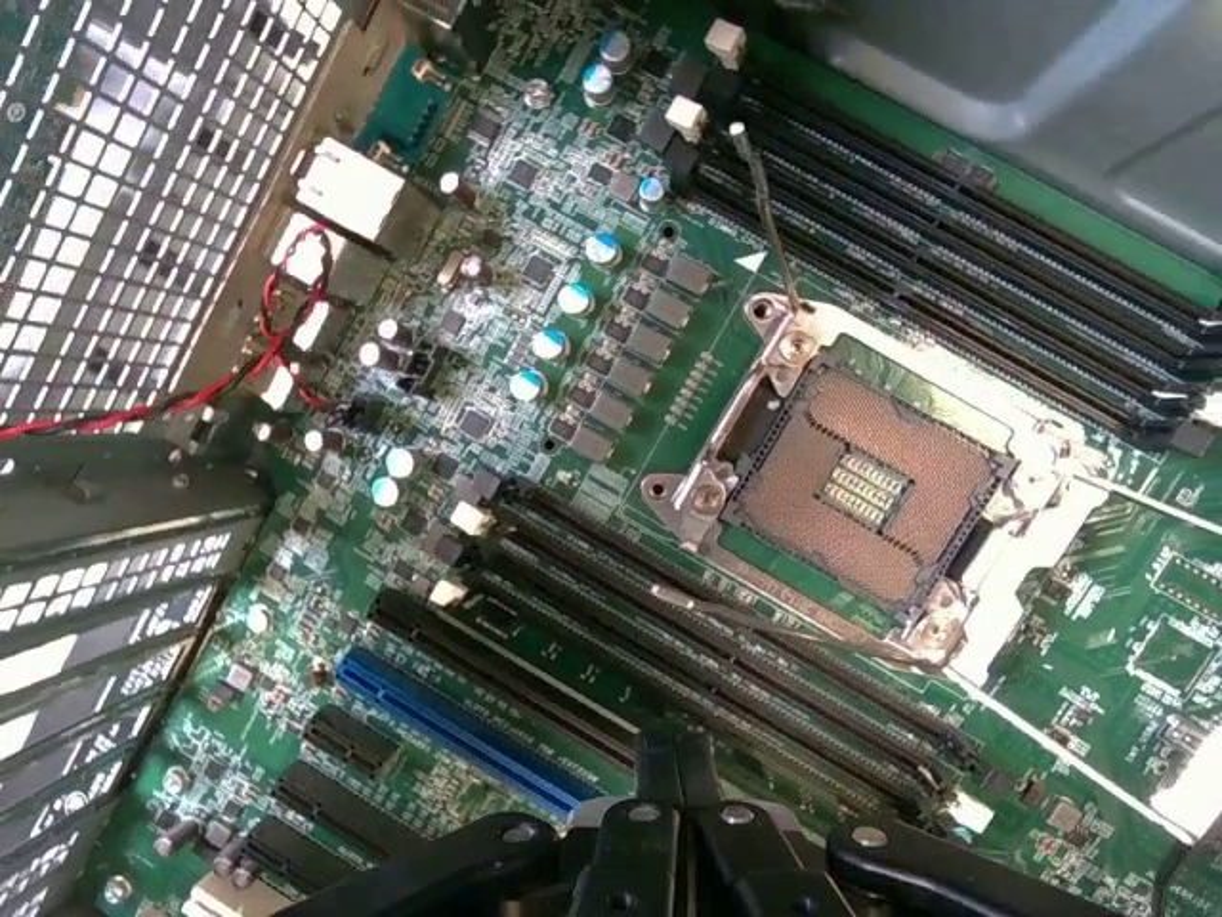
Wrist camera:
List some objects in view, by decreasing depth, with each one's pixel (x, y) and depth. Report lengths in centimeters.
black RAM slot: [275, 847], 21.9 cm
black PCIe slot: [302, 788], 21.7 cm
black PCIe slot: [503, 593], 21.3 cm
black RAM slot: [333, 730], 21.3 cm
blue PCIe slot: [361, 673], 21.1 cm
black PCIe slot: [541, 574], 21.1 cm
black PCIe slot: [401, 616], 20.9 cm
black PCIe slot: [779, 673], 20.6 cm
blue-topped capacitor: [529, 384], 20.2 cm
blue-topped capacitor: [548, 344], 20.1 cm
green computer motherboard: [554, 344], 20.1 cm
blue-topped capacitor: [575, 298], 20.0 cm
blue-topped capacitor: [602, 249], 19.8 cm
blue-topped capacitor: [598, 81], 19.6 cm
blue-topped capacitor: [652, 191], 19.6 cm
blue-topped capacitor: [615, 44], 19.5 cm
black PCIe slot: [972, 298], 19.2 cm
black PCIe slot: [1110, 413], 19.1 cm
black PCIe slot: [1140, 291], 18.8 cm

